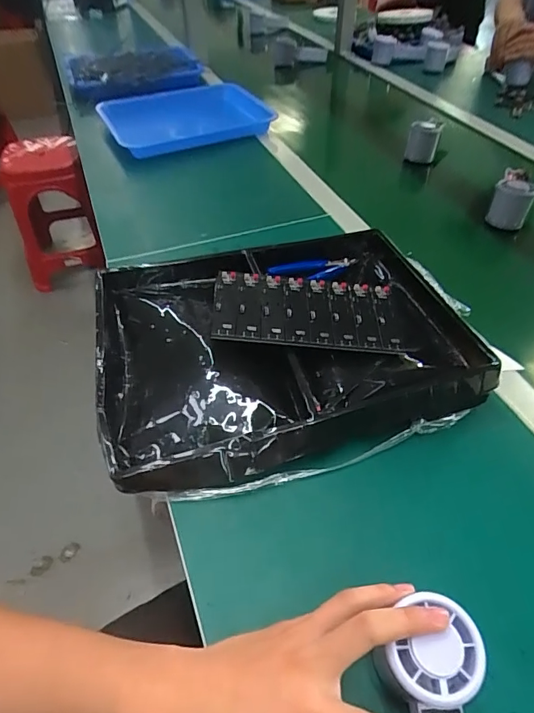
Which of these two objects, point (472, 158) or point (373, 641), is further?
point (472, 158)

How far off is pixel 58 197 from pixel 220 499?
6.262ft

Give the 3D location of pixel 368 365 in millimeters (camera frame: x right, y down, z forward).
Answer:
(103, 9, 454)

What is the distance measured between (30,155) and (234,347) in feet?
5.291

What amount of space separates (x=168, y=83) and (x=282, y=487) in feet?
3.570

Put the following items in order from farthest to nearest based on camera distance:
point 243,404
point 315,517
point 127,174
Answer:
point 127,174 > point 243,404 > point 315,517

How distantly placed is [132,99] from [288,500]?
0.959 m

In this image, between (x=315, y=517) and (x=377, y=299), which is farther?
(x=377, y=299)

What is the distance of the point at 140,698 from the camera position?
0.877 ft

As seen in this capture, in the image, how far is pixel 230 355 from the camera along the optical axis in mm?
452

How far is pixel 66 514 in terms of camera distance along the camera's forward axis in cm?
187.0

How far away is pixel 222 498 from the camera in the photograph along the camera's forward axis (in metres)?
0.394

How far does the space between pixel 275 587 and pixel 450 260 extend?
0.974 m

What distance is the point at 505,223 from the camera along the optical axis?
0.697m

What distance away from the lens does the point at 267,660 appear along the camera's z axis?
271 millimetres

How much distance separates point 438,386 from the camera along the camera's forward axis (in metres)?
0.426

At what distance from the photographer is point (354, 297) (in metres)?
0.511

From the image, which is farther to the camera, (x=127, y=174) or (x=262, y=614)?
(x=127, y=174)

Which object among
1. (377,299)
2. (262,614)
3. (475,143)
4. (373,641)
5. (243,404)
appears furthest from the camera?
(475,143)

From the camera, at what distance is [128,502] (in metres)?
1.833

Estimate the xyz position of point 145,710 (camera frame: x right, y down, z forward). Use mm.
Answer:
(-71, 208, 264)

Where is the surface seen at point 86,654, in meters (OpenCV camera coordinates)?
(-0.120, 0.197, 0.298)

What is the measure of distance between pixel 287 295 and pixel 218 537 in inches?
10.27
